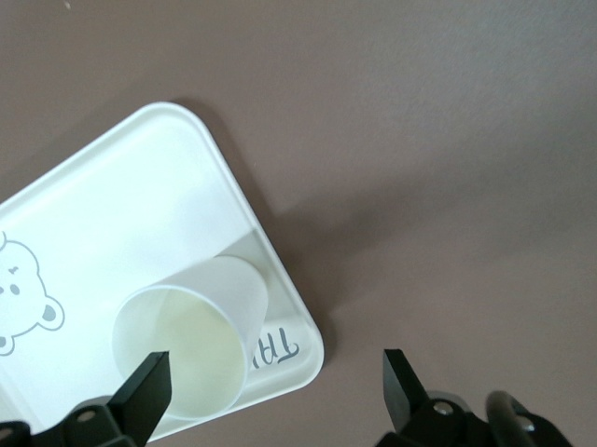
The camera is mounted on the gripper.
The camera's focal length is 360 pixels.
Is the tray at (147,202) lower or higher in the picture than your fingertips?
higher
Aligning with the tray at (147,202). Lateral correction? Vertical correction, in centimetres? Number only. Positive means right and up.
(-9.8, 6.4)
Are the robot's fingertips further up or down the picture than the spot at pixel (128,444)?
up
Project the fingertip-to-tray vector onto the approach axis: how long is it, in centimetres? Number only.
10.5
